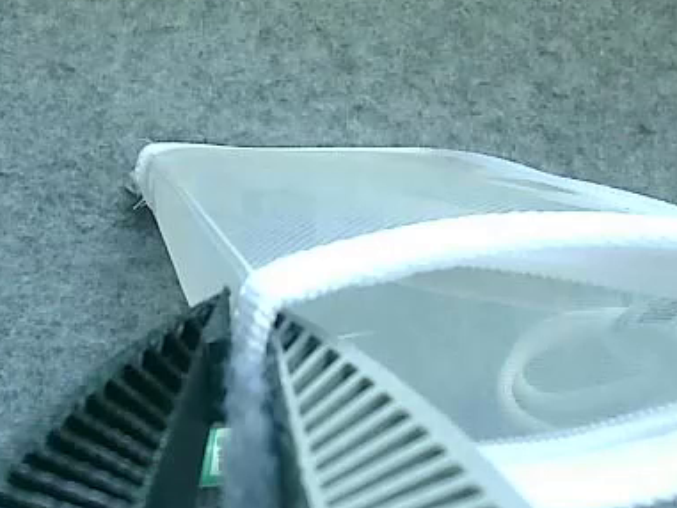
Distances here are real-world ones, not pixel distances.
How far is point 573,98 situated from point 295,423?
0.282m

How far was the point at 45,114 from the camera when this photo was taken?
30.7 centimetres

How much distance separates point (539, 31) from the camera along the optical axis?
1.158ft

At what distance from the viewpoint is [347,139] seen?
32.7 cm

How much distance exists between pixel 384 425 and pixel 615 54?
302mm

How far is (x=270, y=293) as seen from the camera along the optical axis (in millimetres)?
120

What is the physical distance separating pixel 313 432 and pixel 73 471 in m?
0.029

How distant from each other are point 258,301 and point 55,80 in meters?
0.228

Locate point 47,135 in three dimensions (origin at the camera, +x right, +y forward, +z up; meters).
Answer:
(-0.115, 0.306, 0.046)

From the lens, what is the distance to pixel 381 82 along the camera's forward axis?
33.5 cm

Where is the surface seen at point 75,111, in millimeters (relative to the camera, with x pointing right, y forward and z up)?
(-105, 310, 57)

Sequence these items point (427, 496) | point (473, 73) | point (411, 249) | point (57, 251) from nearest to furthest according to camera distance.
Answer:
point (427, 496)
point (411, 249)
point (57, 251)
point (473, 73)

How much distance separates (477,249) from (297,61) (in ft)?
0.756

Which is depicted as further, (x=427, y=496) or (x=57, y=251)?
(x=57, y=251)

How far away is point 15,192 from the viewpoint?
30.0cm

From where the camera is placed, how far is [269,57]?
0.329 m

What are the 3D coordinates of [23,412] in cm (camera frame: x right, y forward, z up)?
(-11.4, 28.6, -5.8)

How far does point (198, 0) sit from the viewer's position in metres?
0.328

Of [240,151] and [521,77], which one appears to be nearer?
[240,151]

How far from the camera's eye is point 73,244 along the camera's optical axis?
0.985 ft

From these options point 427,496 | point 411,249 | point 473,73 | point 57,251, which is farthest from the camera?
point 473,73

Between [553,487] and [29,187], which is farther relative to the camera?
[29,187]
